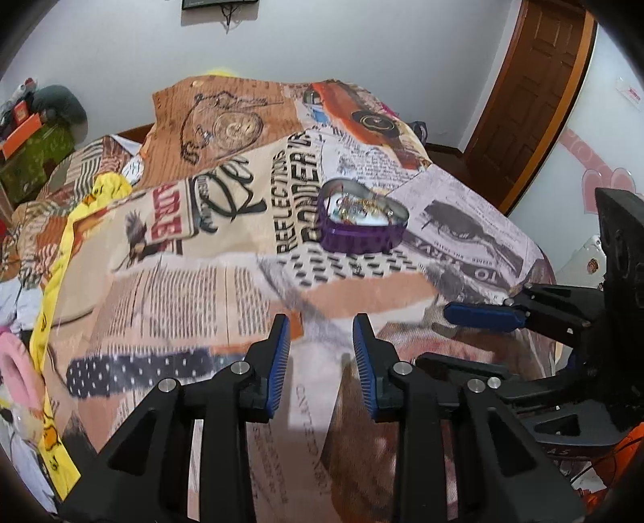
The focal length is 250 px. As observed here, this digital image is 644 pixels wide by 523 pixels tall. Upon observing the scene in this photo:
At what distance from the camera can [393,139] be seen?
2.162 feet

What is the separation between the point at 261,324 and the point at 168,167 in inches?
19.73

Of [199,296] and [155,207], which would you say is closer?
[199,296]

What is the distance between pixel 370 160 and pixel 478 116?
6.967ft

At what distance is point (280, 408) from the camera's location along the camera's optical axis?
0.136m

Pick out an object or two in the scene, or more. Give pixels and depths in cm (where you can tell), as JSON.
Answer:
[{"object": "purple heart-shaped tin", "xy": [362, 219]}, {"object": "printed bedspread", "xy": [193, 281], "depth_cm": 19.6}]

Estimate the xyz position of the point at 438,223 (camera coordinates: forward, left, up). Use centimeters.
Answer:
(30.3, -15.4, 4.7)

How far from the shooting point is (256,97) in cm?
55.9

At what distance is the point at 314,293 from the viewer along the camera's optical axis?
0.197 m

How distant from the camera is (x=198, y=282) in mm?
197

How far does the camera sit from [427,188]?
0.368 meters

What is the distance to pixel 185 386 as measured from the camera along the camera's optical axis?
70 millimetres

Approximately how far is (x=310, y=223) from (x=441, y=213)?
19.4cm

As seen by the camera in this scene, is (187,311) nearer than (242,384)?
No

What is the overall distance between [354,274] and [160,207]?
0.250m

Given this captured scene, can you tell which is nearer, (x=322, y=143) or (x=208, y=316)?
(x=208, y=316)

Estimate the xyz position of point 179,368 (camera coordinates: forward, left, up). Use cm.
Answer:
(15.1, 10.8, -8.3)

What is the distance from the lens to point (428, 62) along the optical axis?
1227 mm
